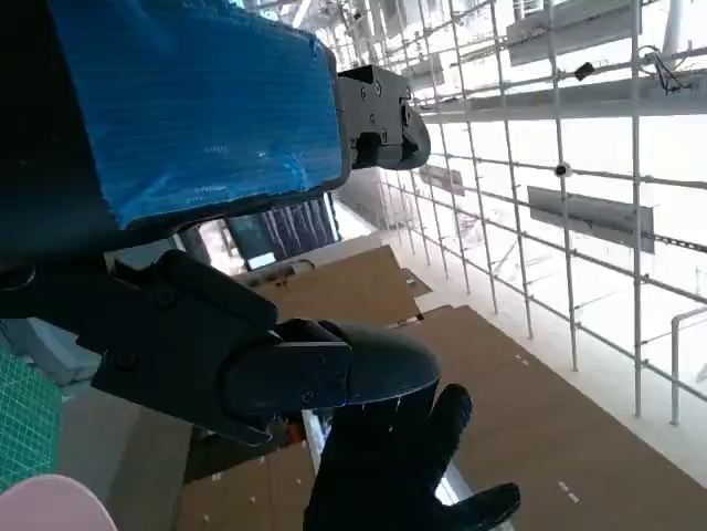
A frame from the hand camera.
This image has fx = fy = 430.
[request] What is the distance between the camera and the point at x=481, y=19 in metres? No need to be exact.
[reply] 3.4 metres
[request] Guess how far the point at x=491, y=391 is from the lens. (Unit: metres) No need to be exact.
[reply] 2.7 metres
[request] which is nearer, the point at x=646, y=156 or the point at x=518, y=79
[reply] The point at x=646, y=156
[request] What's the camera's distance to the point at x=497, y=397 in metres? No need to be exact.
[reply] 2.7 metres
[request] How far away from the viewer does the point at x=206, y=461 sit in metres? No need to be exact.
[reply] 2.9 metres
